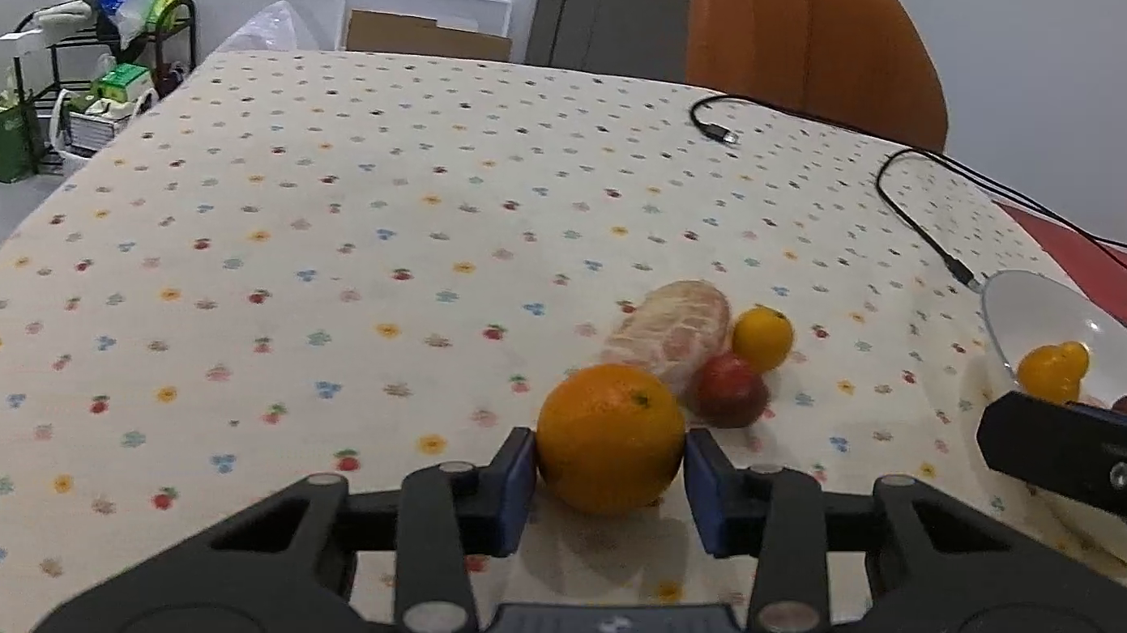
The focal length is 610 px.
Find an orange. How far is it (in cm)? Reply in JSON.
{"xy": [608, 432], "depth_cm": 14.0}
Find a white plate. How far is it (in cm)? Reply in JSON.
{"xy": [1026, 312], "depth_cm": 27.9}
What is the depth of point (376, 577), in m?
0.130
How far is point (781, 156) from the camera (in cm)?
41.7
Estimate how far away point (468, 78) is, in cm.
39.5
